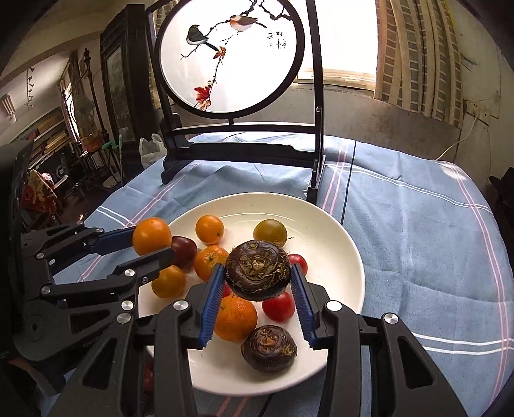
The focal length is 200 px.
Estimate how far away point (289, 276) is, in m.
0.116
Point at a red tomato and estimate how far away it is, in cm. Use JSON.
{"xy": [279, 309], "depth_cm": 16.2}
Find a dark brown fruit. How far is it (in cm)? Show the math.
Position in the image: (257, 265)
Endpoints: (226, 270), (290, 270)
Size in the image = 290 - 226 = 64 px
True size ~ 3.9 cm
Depth = focal length * true size / size in the image = 200 * 3.9 / 64 = 12.2 cm
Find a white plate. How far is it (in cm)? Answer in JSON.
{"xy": [220, 371], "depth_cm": 13.5}
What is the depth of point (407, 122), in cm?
66.0
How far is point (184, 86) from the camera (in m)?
0.314
